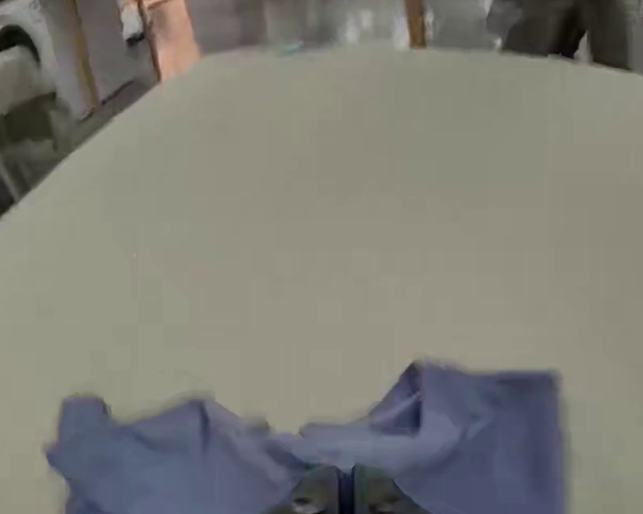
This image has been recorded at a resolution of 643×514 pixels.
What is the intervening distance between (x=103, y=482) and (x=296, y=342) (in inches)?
7.41

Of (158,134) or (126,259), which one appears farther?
(158,134)

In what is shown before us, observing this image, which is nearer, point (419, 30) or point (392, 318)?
point (392, 318)

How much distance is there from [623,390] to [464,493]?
16.2 cm

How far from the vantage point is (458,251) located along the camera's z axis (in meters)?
0.421

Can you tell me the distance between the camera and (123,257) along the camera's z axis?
0.495 meters

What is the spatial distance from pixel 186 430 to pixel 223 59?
0.923 meters

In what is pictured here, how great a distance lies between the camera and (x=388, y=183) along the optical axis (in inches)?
20.46

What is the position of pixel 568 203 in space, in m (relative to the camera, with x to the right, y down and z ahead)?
(0.271, -0.061, 0.453)

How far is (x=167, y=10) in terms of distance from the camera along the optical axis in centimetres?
449.9

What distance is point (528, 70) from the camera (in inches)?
29.68

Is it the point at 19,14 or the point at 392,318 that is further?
the point at 19,14

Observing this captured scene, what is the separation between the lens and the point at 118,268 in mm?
481

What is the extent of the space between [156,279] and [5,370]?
0.631ft

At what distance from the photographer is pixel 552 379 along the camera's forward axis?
0.984 feet

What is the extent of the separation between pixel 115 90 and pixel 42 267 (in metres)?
2.231

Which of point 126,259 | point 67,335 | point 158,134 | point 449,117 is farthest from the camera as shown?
point 158,134

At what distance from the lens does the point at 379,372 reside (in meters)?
0.335

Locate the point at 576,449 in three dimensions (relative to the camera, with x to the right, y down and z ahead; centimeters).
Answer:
(17.2, 13.0, 25.9)

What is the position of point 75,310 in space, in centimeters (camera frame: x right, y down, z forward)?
(-26.3, 5.5, 44.1)

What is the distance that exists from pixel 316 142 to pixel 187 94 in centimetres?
40.2

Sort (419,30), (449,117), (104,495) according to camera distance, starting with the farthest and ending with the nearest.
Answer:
(419,30)
(449,117)
(104,495)

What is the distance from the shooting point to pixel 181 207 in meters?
0.552
